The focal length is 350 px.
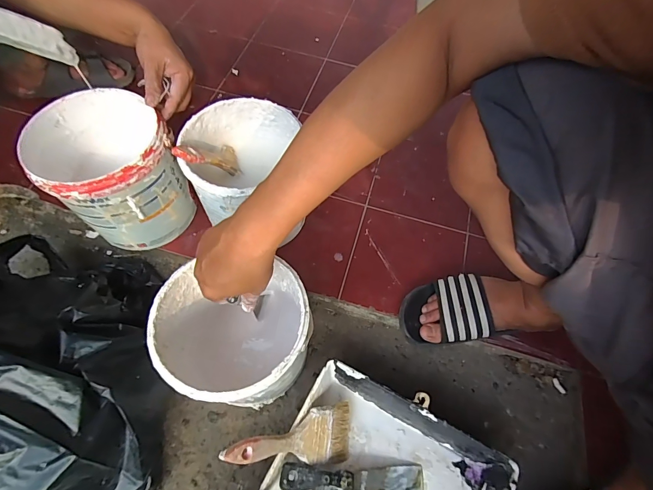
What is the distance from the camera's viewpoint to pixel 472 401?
571 mm

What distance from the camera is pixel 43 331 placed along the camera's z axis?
18.53 inches

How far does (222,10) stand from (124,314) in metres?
0.88

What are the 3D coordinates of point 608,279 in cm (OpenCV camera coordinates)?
(21.6, 2.7, 26.0)

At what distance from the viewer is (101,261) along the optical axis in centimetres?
65.4

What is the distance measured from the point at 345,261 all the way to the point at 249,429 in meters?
0.30

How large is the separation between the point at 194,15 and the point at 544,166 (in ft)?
3.47

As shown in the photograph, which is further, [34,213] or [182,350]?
[34,213]

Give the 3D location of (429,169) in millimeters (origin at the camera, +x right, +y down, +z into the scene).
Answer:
(219, -160, 730)

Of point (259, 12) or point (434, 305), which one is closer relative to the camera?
point (434, 305)

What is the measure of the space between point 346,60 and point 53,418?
0.90 meters

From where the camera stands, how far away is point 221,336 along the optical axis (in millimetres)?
552

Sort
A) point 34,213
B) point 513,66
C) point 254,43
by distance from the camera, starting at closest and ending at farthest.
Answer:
point 513,66
point 34,213
point 254,43

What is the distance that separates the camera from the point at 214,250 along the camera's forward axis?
36.1 centimetres

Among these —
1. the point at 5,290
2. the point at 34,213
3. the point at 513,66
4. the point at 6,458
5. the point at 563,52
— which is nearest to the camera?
the point at 563,52

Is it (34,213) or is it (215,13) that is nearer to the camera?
(34,213)

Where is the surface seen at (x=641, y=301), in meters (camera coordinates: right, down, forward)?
(0.242, 0.043, 0.260)

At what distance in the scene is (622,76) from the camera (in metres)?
0.19

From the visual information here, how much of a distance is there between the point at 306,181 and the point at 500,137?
0.16m

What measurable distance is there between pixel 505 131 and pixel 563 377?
0.54 metres

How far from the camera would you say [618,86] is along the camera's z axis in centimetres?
19.7

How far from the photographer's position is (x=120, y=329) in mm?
508

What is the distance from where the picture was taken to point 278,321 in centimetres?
59.3
